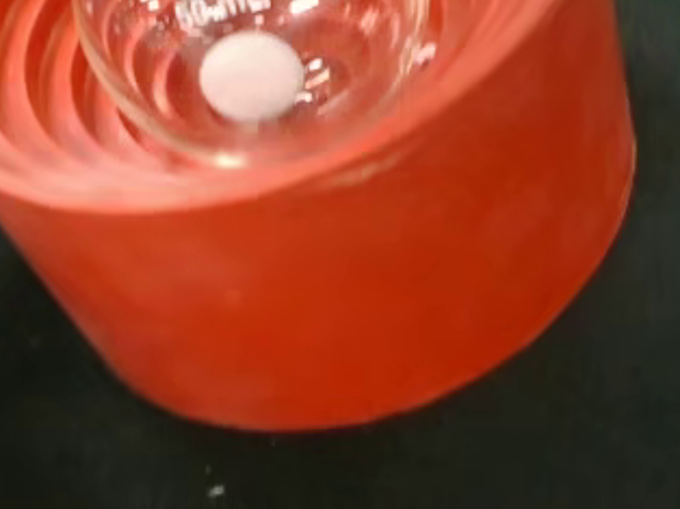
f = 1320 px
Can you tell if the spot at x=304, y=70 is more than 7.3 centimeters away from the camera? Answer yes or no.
Yes
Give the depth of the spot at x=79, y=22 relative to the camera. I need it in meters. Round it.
Somewhere near 0.17 meters.
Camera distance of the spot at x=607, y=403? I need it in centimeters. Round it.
Depth: 17 centimeters.
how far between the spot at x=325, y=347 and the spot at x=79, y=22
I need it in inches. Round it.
They're about 2 inches apart.
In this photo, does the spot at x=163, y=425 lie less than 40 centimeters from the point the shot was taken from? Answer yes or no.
Yes
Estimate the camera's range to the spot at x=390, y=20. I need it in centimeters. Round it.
Roughly 17 centimeters from the viewpoint.
